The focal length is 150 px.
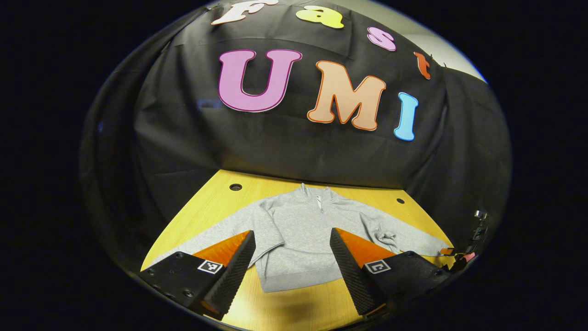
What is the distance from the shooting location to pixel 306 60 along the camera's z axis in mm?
385

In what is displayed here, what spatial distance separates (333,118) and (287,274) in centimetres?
58.3

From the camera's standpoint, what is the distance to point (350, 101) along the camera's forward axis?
475mm

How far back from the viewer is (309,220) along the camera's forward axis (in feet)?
1.500

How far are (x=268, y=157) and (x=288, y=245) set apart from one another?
41.0cm

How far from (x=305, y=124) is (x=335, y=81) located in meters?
0.226

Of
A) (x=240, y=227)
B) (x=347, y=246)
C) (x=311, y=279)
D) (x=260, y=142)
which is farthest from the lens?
(x=260, y=142)

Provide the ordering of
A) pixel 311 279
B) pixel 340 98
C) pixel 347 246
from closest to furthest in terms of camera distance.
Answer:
pixel 347 246 → pixel 311 279 → pixel 340 98

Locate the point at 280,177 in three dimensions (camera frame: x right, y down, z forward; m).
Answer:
(-0.063, 0.049, 0.695)

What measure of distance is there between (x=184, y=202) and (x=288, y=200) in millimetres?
528

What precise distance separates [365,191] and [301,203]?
373 mm

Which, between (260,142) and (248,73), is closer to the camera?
(248,73)

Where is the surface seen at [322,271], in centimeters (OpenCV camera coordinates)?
(6.9, 27.7, 26.5)

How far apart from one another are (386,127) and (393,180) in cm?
34.9

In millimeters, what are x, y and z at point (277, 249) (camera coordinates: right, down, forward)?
(-42, 234, 319)

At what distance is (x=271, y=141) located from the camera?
1.907 ft

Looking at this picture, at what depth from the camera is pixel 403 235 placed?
0.371m

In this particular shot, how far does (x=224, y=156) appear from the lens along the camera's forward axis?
618 mm

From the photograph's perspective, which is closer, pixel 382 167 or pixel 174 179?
pixel 174 179

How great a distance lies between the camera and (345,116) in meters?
0.511

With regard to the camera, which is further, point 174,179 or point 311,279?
point 174,179

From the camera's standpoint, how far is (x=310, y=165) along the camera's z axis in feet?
2.109

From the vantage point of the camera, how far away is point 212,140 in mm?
564
